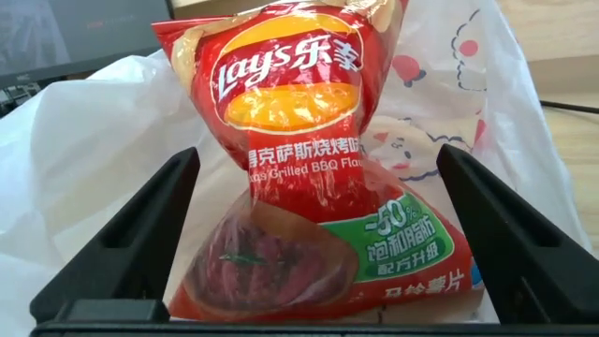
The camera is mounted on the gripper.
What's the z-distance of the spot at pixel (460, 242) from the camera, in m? 0.135m.
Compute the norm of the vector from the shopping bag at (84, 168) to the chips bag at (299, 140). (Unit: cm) 10.3cm.
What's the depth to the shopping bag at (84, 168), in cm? 14.2cm.
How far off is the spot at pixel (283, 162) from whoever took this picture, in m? 0.114m.
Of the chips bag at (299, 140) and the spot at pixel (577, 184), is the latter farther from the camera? Yes.
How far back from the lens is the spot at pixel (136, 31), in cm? 43.4cm.
